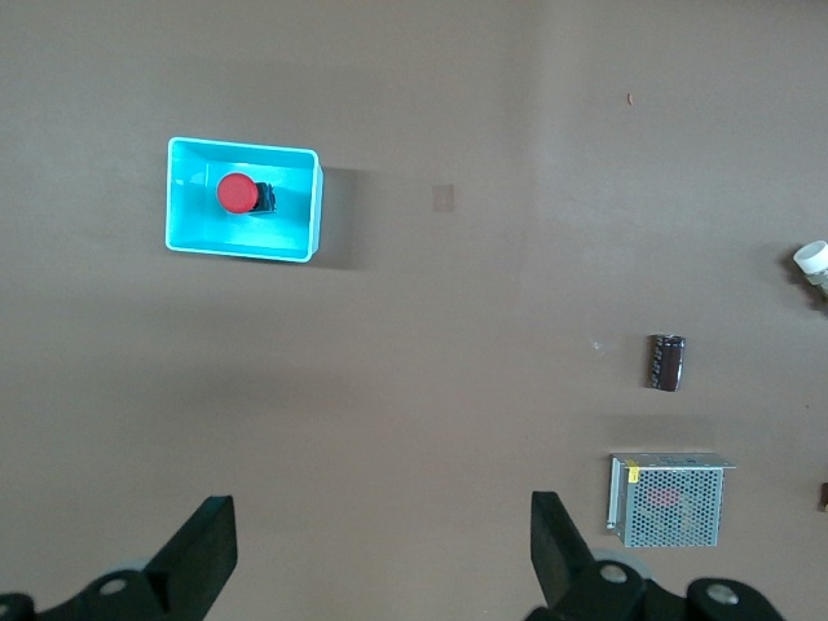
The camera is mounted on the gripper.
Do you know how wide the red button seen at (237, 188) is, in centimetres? About 3.8 cm.
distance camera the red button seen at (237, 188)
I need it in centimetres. Around 47.2 cm.
